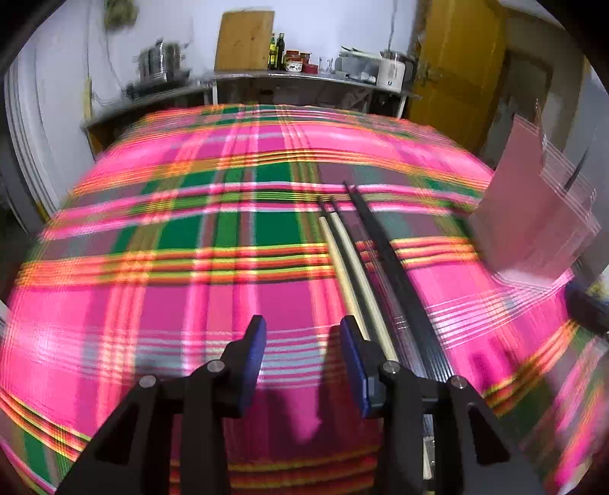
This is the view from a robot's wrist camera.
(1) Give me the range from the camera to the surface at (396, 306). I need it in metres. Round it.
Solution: 0.14 m
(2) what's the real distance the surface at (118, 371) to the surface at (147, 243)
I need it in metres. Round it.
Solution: 0.10 m
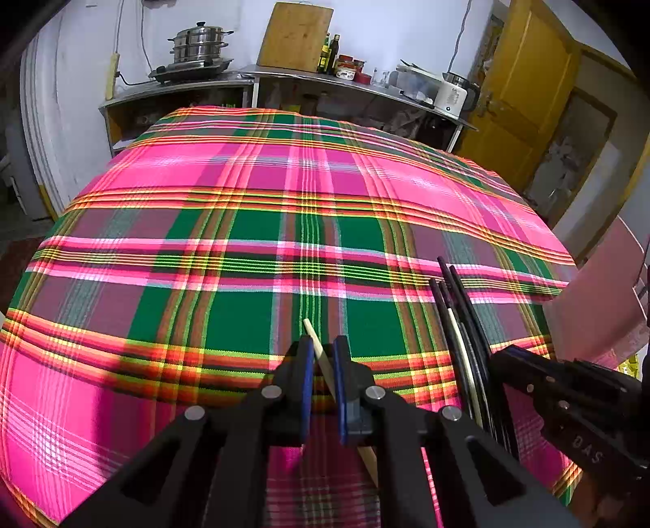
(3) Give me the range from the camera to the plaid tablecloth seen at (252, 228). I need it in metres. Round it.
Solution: 0.17 m
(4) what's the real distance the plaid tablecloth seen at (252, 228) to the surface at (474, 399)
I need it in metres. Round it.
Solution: 0.19 m
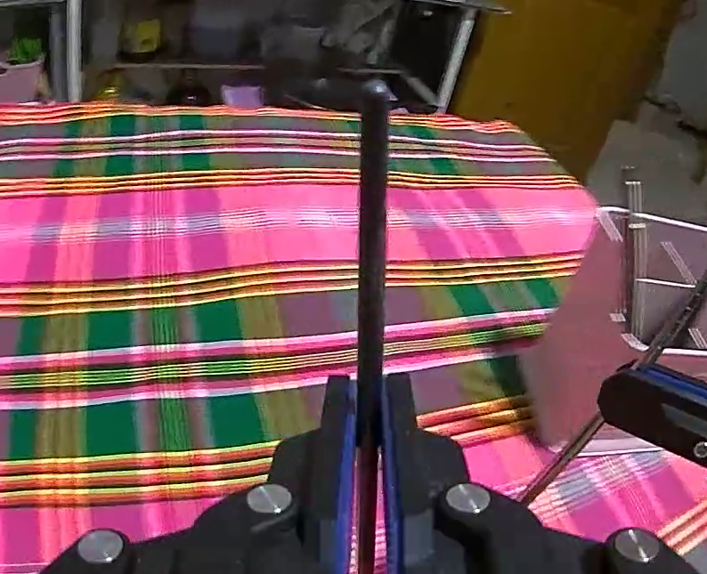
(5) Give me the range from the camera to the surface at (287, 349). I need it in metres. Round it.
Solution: 0.37 m
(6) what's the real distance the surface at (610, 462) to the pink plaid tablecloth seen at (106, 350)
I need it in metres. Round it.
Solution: 0.35 m
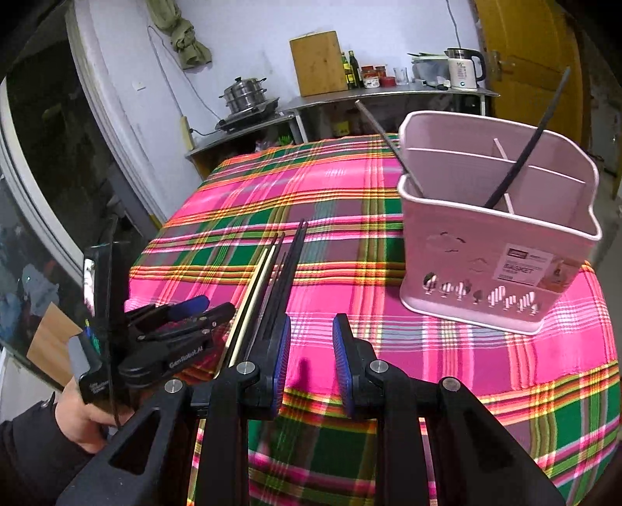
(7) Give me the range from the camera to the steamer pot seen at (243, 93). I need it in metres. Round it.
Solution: 1.10 m
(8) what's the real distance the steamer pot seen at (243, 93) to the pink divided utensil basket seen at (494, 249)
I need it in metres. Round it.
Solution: 1.46 m
